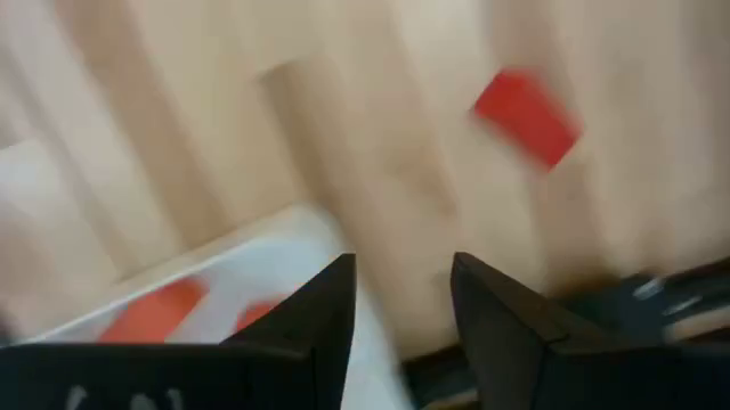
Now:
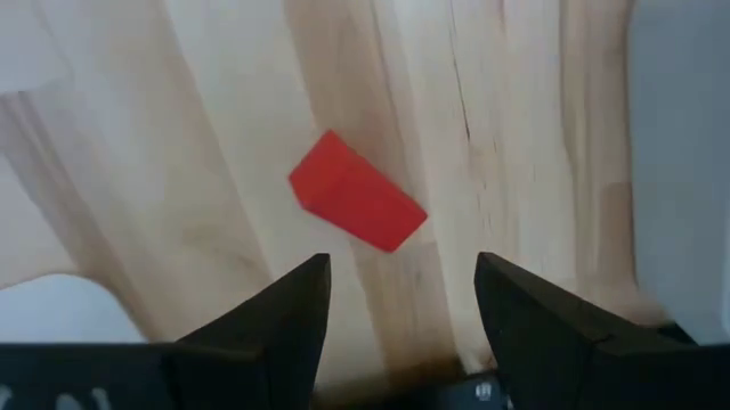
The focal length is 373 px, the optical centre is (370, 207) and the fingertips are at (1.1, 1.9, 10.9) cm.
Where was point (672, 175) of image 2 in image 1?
out of view
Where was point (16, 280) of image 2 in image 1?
[265, 213]
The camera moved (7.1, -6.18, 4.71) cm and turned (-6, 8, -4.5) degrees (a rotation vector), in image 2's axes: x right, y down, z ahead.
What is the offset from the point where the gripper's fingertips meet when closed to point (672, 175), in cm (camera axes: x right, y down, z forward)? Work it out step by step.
Match in image 1: out of view, so can't triangulate
Depth: about 16.2 cm
Right of the camera: about 13.3 cm
Down from the camera: about -1.4 cm
From the fingertips = (right, down, depth) - fingertips = (13.3, -1.4, 16.2) - (1.1, 1.9, 10.9) = (12.2, -3.3, 5.3) cm
Is that point where the fingertips would close? no
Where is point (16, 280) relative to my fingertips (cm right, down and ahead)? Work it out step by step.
Match in image 1: (265, 213)
Lens distortion: small
Corrected for the turn = (265, 213) rotated by (6, -8, 4.5) degrees = (207, 162)
Parallax in x = 207 - 16 = 191 px
Pixels from centre = 207 - 370 = -163 px
Depth = (focal length * move right - pixels from centre * move ahead) / parallax = (373 * 7.1 - (-163) * 4.71) / 191 = (2648.3 - (-767.73)) / 191 = 3416.03 / 191 = 17.9 cm
Right of the camera: about -17.2 cm
Down from the camera: about 3.6 cm
From the fingertips = (right, down, depth) - fingertips = (-17.2, 3.6, 17.9) - (1.1, 1.9, 10.9) = (-18.3, 1.7, 7.0) cm
Is that point where the fingertips would close? no
